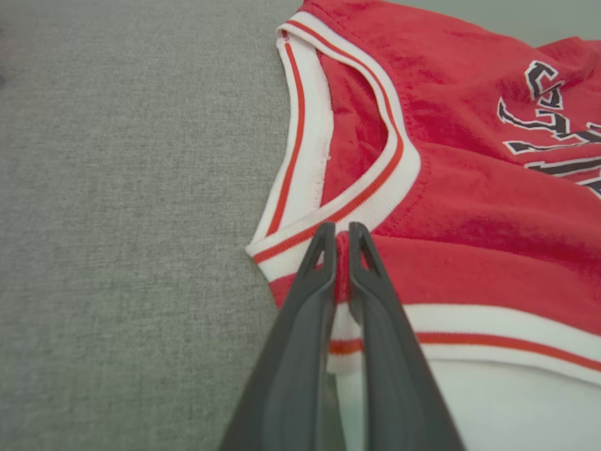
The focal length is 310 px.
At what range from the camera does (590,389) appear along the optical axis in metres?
0.096

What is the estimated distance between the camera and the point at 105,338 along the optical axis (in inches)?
4.02

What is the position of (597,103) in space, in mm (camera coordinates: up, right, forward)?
(87, 211, 187)

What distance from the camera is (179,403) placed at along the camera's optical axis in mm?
95

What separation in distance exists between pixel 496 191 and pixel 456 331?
6.6 centimetres

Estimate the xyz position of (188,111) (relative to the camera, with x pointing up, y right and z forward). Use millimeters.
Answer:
(58, -56, 157)

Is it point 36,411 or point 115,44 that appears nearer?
point 36,411

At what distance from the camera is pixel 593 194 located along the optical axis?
0.126 metres

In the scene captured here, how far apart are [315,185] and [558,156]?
12.8 cm

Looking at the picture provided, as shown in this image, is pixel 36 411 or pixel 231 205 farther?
pixel 231 205

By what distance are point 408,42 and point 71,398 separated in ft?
0.721

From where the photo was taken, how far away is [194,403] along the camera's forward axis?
9.5 centimetres

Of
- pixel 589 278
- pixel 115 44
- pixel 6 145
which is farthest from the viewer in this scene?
pixel 115 44

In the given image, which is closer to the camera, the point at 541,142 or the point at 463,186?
the point at 463,186

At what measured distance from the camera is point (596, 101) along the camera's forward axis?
18.8 centimetres

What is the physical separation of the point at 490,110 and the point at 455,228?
81mm

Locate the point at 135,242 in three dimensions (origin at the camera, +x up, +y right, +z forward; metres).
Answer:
(-0.006, -0.061, 0.119)

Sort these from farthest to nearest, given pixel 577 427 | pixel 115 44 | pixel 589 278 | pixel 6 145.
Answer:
1. pixel 115 44
2. pixel 6 145
3. pixel 589 278
4. pixel 577 427

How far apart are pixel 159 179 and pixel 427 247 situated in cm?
11.5

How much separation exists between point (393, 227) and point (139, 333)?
0.098 meters

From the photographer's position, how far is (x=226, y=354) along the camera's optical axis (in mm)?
102

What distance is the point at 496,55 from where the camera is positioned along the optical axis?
6.64 inches

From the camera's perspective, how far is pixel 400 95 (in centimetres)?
15.7
